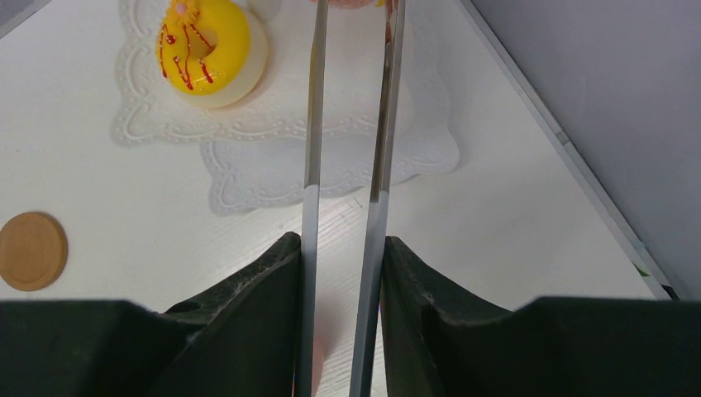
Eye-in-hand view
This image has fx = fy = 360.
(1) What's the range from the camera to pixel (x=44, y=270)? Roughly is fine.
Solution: roughly 401 millimetres
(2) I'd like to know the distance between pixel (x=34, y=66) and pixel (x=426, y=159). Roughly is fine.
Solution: roughly 471 millimetres
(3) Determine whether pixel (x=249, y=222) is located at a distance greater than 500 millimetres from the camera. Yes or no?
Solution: no
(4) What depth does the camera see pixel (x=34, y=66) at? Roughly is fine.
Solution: roughly 420 millimetres
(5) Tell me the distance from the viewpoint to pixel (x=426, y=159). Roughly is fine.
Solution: roughly 334 millimetres
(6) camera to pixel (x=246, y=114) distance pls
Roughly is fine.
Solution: roughly 228 millimetres
